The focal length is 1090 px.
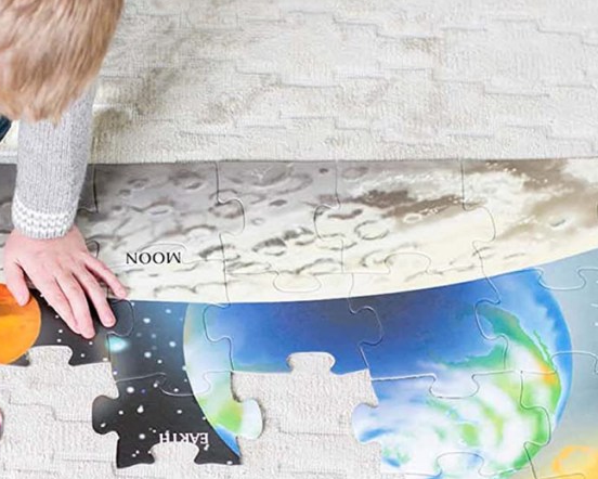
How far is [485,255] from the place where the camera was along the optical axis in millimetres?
1186

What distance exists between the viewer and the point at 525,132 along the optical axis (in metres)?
1.28

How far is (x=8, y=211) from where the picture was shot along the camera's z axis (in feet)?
3.79

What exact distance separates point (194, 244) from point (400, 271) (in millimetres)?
221

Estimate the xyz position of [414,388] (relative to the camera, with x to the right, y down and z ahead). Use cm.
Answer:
(12, 15, 111)

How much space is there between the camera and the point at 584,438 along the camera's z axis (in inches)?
43.4

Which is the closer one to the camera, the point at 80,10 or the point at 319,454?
the point at 80,10

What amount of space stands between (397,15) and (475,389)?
0.48 metres

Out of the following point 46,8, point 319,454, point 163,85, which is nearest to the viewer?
point 46,8

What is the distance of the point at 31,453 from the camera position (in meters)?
1.05

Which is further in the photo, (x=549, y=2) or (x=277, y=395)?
(x=549, y=2)

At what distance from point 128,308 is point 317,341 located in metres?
0.20

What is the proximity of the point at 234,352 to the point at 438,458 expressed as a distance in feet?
0.75

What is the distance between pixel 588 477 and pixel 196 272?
1.46 feet

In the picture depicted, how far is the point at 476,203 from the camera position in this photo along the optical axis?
4.00 feet

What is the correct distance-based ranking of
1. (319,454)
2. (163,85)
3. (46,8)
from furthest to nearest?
(163,85), (319,454), (46,8)

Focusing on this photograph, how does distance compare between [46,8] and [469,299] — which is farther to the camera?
[469,299]

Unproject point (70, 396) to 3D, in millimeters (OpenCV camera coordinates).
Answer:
(-229, 157, 1074)

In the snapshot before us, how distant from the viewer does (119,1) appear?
29.7 inches

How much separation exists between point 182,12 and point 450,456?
614 mm

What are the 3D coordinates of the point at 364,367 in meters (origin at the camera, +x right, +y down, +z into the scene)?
(0.07, 0.13, 1.11)

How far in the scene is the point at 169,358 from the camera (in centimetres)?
109

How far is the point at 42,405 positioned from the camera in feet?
3.51
